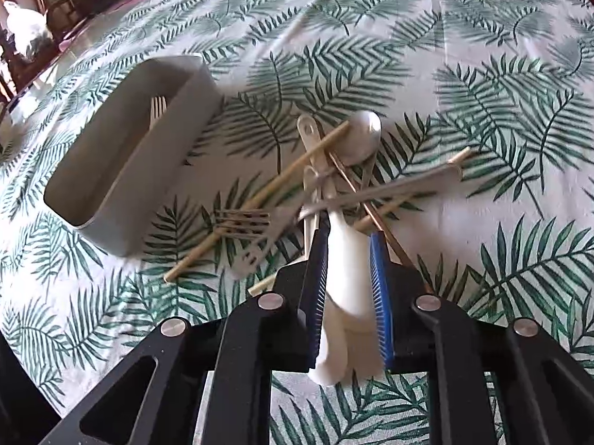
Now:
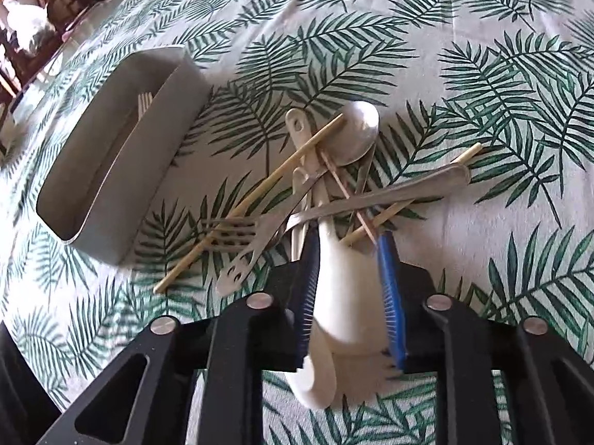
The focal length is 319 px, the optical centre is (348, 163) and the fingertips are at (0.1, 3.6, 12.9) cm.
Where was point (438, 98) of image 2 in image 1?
[432, 111]
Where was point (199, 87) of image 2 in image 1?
[212, 96]
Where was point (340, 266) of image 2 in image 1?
[350, 249]
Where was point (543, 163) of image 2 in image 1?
[525, 165]
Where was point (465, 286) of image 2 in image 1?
[461, 268]
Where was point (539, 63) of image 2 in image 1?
[521, 82]
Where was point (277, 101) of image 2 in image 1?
[287, 110]
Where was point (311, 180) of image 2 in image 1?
[321, 177]
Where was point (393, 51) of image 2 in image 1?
[392, 70]
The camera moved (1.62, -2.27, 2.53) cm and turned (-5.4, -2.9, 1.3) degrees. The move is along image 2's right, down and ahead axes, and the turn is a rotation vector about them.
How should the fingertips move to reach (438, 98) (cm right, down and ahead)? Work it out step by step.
In image 1: (432, 111)
Lens distortion: small
With the camera's turn undone = (432, 111) rotated by (5.4, 2.9, -1.3) degrees = (450, 76)
Shift in y = 76 - 98 = -22 px
Pixels from centre = 76 - 163 = -87 px
Depth = (focal length × move down - pixels from centre × move ahead) / shift = (319 × (-2.27) - (-87) × 2.53) / (-22) = (-724.13 - (-220.11)) / (-22) = -504.02 / (-22) = 22.9 cm
Right of the camera ≈ 6.7 cm
Down from the camera ≈ -4.9 cm
Offset = (right, down, depth) - fingertips = (6.7, -4.9, 22.9) - (0.1, 3.6, 12.9) = (6.6, -8.5, 10.0) cm
Is that point where the fingertips would close? no
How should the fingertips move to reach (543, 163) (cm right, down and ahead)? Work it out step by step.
In image 1: (525, 165)
Lens distortion: large, but it has little effect on this depth
With the camera's turn undone = (525, 165) rotated by (5.4, 2.9, -1.3) degrees = (547, 130)
Shift in y = 130 - 163 = -33 px
Pixels from centre = 130 - 163 = -33 px
Depth = (focal length × move down - pixels from centre × move ahead) / shift = (319 × (-2.27) - (-33) × 2.53) / (-33) = (-724.13 - (-83.49)) / (-33) = -640.64 / (-33) = 19.4 cm
Right of the camera ≈ 13.7 cm
Down from the camera ≈ 0.0 cm
Offset = (right, down, depth) - fingertips = (13.7, 0.0, 19.4) - (0.1, 3.6, 12.9) = (13.6, -3.6, 6.5) cm
Is that point where the fingertips would close? no
